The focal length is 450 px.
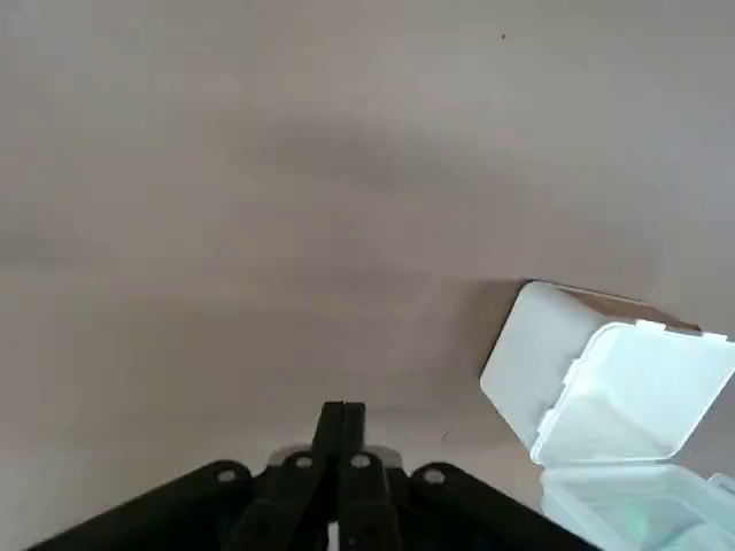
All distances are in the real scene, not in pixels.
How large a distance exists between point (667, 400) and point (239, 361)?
0.464 meters

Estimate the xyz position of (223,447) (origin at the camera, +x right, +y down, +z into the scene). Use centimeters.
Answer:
(-13.6, 15.4, 41.3)

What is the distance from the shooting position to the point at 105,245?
306mm

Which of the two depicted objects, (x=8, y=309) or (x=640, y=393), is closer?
(x=8, y=309)

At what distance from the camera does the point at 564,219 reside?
16.87 inches

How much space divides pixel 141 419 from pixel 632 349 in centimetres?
51.6

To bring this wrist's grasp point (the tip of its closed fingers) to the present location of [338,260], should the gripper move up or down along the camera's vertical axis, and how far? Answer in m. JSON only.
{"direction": "up", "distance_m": 0.069}

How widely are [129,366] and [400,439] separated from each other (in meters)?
0.281

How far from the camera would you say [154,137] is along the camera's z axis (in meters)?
0.288

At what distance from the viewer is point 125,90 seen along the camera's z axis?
272 millimetres

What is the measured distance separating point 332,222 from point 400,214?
0.189ft

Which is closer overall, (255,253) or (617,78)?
(255,253)

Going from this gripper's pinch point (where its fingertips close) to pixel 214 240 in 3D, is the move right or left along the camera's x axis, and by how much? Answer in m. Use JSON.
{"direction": "left", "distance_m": 0.107}

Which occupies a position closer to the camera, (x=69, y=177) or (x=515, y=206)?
(x=69, y=177)

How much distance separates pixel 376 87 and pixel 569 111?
17.7 cm

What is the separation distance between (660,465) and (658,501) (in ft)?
0.165

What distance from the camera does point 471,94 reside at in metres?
0.345

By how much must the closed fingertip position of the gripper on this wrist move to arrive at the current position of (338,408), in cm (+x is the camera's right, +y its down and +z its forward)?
(-0.2, -1.0, -1.2)

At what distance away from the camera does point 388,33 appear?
30.7cm

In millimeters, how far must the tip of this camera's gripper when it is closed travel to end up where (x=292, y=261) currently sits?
218

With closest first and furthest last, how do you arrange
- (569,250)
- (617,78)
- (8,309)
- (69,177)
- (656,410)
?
(69,177) < (8,309) < (617,78) < (569,250) < (656,410)

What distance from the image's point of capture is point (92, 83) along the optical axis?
10.44 inches

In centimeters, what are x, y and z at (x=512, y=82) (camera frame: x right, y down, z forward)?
(11.4, -15.9, 35.1)

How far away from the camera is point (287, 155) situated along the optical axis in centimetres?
32.0

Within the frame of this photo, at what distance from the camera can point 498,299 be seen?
17.47 inches

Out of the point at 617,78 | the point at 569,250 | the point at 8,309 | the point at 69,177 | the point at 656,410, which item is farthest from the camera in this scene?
the point at 656,410

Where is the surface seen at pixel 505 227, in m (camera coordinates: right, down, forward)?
(0.126, -0.050, 0.410)
